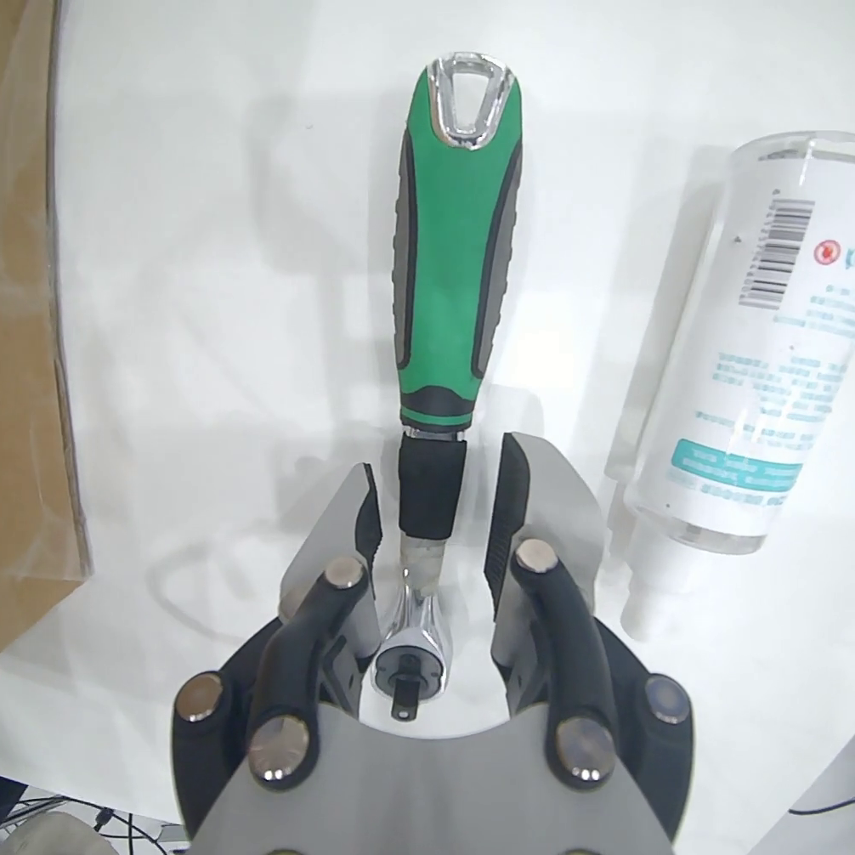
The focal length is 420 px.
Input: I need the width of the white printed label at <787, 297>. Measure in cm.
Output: That'd be about 3.8 cm.
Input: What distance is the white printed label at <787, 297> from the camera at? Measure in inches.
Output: It's about 3.6 in away.
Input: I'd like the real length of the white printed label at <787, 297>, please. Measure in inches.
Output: 3.5 in, roughly.
